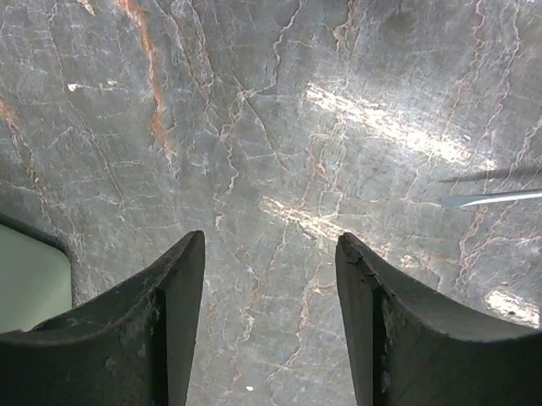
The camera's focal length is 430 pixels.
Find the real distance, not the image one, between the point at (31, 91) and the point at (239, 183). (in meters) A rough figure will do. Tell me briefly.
Straight-line distance, the point at (31, 91) to the point at (239, 183): 0.13 m.
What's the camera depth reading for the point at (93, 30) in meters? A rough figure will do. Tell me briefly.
The point at (93, 30) is at a depth of 0.20 m.
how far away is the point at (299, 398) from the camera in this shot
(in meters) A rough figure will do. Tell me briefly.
From where the picture was taken, the point at (299, 398) is about 0.37 m away.
